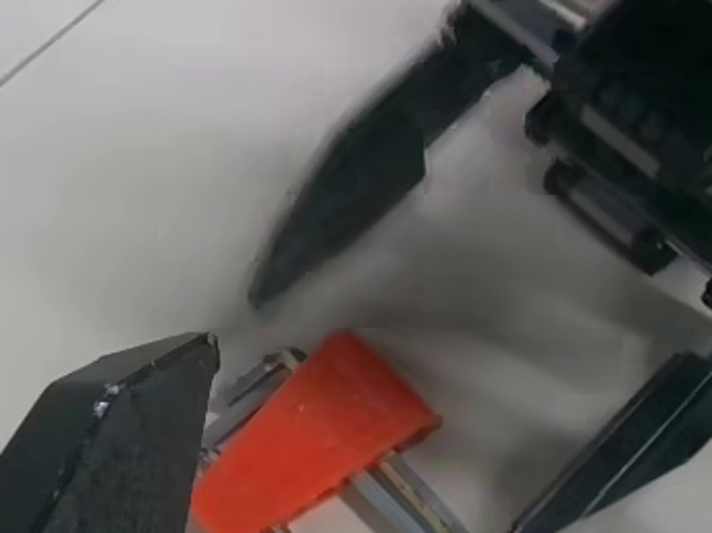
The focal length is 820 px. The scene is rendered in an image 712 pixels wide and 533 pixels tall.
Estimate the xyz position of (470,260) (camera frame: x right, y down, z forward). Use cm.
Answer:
(2.7, -0.1, 19.5)

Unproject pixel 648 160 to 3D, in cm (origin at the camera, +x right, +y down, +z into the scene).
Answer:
(5.0, -1.8, 13.6)

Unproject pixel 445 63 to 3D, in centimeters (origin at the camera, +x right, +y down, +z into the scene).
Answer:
(2.1, -4.6, 18.9)

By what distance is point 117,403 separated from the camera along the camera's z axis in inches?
2.94

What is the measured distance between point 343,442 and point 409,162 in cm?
6.5

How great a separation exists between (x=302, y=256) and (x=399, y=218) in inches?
1.30

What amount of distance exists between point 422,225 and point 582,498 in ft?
0.259

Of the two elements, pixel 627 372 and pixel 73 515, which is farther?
pixel 627 372

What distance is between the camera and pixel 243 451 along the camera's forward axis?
0.551ft

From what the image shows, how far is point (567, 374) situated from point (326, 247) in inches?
2.34

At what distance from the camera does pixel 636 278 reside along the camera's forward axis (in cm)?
19.0

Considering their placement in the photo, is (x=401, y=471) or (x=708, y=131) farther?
(x=401, y=471)

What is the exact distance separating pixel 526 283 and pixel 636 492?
0.055m

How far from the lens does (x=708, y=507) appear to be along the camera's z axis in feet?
0.500

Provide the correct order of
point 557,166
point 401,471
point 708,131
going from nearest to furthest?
point 708,131
point 401,471
point 557,166

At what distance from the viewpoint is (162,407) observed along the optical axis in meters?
0.085

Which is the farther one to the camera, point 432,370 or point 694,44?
point 432,370

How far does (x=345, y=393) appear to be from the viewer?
0.173 meters

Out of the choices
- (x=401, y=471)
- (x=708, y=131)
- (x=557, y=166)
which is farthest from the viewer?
(x=557, y=166)

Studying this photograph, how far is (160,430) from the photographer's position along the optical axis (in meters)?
0.084

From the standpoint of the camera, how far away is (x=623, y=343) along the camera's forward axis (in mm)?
179

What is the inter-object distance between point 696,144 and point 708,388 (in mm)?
51

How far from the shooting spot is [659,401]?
0.155 metres
